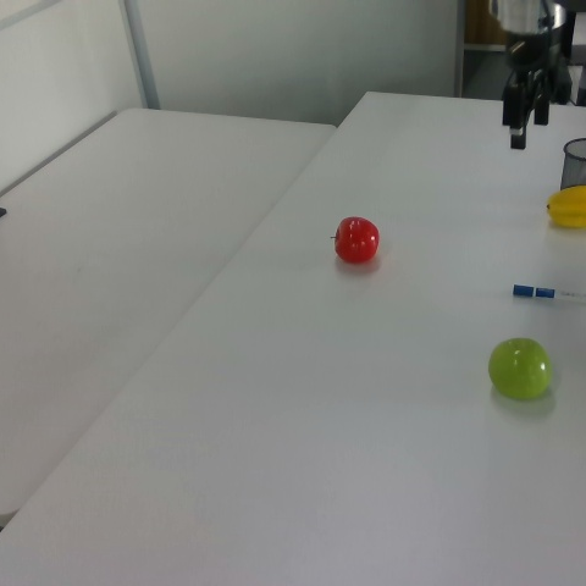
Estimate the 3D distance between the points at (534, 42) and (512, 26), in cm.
3.7
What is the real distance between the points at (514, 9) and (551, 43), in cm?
7.2
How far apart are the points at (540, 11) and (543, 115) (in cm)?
20.1
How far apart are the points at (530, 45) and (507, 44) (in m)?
0.04
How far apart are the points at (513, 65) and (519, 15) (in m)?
0.07
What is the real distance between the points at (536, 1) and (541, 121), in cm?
22.3
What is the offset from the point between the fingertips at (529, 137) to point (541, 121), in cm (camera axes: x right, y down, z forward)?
2.5, -2.9, 2.3
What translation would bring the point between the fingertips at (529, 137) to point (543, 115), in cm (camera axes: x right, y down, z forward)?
2.7, -3.7, 1.5
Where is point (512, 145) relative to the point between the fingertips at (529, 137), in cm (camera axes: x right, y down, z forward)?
-3.6, 2.1, -3.9
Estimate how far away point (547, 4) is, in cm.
97.7
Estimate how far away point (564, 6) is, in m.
0.90
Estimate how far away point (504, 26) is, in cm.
102.4
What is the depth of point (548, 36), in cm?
102.3
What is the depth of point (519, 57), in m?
1.03
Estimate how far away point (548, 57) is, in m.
1.03
